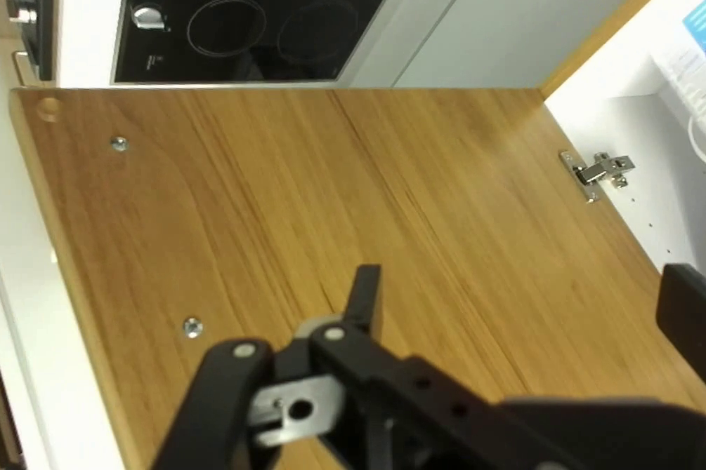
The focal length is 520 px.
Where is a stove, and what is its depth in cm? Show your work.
Pixel: (246, 29)
Opposite edges: (121, 24), (369, 24)
Size in the image = 369 - 121 = 248 px
Real size ≈ 49.5 cm
Depth = focal length * real size / size in the image = 520 * 49.5 / 248 = 103.8 cm
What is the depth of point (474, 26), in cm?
102.1
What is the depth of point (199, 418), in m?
0.089
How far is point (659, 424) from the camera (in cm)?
9.0
